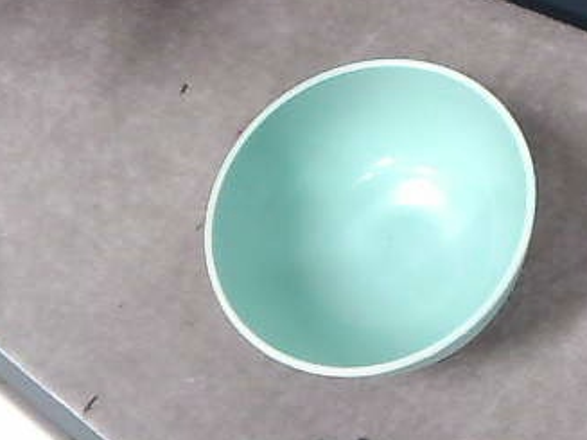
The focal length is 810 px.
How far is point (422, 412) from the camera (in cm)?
30.8
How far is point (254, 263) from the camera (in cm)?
30.4
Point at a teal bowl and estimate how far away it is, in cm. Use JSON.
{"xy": [368, 221], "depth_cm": 33.3}
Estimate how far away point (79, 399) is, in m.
0.36
